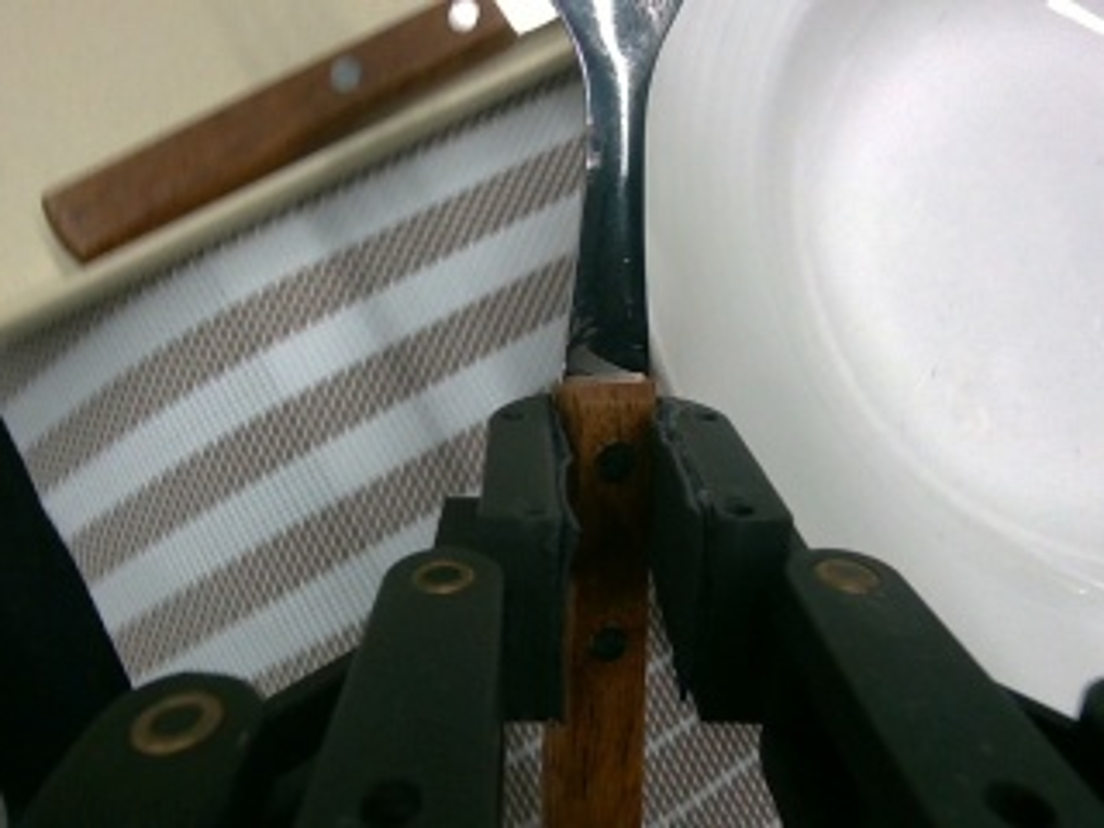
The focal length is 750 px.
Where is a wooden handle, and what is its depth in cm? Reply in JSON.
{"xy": [336, 94], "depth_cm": 14.4}
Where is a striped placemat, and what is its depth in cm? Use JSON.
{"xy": [250, 408], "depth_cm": 14.8}
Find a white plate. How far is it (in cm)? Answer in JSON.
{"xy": [960, 201], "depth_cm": 16.4}
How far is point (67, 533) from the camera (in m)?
0.143
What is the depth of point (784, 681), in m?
0.071
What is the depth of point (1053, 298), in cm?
16.4
